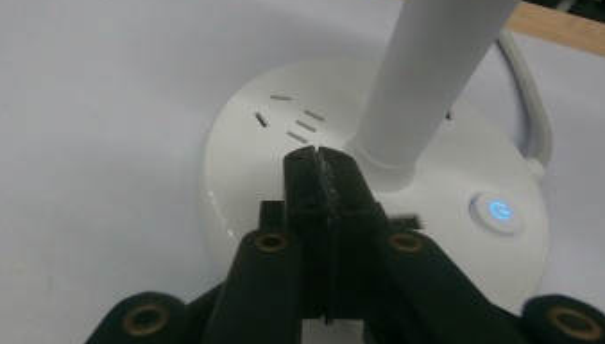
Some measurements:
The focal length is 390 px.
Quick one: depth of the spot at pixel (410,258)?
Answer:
0.069 m
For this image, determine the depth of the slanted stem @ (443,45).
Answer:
0.085 m
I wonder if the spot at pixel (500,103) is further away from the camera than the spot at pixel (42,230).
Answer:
yes
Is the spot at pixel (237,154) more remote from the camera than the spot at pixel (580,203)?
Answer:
no
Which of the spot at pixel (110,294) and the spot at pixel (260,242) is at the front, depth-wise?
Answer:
the spot at pixel (260,242)
